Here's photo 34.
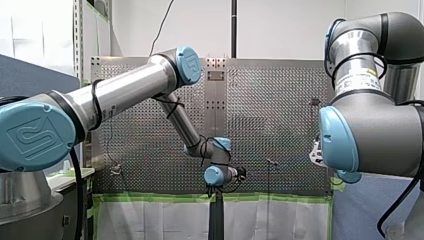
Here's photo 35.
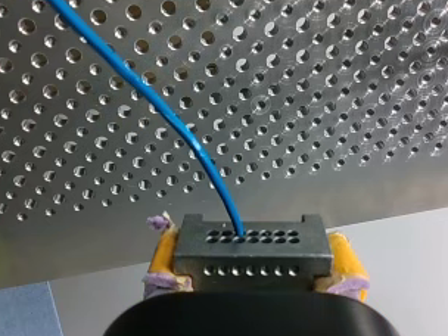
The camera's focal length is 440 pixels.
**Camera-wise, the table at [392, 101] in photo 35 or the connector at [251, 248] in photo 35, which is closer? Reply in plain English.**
When the table at [392, 101] in photo 35 and the connector at [251, 248] in photo 35 are compared by distance to the camera, the closer is the connector.

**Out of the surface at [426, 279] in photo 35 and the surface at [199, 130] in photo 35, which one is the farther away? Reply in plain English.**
Comparing how far the surface at [426, 279] in photo 35 and the surface at [199, 130] in photo 35 are from the camera, the farther is the surface at [426, 279] in photo 35.

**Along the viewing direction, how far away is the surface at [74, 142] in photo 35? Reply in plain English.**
The distance from the camera to the surface at [74, 142] in photo 35 is 30.5 cm.

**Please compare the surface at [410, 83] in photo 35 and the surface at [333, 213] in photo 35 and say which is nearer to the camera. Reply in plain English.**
Weighing the surface at [410, 83] in photo 35 against the surface at [333, 213] in photo 35 for camera distance, the nearer is the surface at [410, 83] in photo 35.

